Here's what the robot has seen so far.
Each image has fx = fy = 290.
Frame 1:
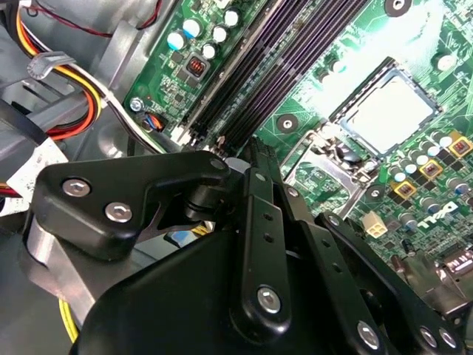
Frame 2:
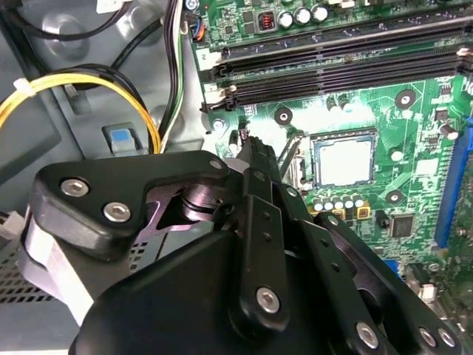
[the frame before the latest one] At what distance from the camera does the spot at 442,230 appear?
I'd estimate 0.201m.
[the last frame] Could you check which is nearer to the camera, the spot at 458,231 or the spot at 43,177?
Closer: the spot at 43,177
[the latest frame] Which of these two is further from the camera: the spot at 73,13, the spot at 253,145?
The spot at 73,13 is the more distant one.
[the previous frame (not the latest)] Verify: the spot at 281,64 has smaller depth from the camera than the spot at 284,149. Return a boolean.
True
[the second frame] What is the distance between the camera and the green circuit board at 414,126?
Roughly 0.189m from the viewpoint.
